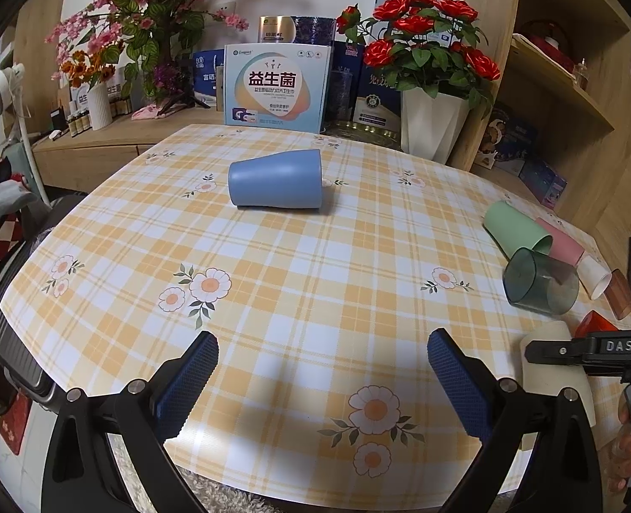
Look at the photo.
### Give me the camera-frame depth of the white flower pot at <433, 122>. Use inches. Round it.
18 in

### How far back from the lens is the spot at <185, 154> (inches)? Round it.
16 in

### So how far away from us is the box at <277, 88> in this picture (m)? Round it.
0.54 m

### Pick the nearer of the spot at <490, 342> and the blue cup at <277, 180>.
The spot at <490, 342>

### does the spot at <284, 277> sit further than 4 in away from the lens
Yes

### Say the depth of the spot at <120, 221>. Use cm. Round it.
27 cm

